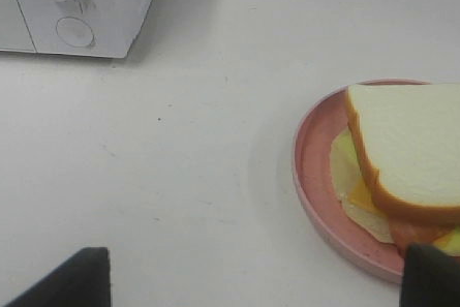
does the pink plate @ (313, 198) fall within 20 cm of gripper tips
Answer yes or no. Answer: no
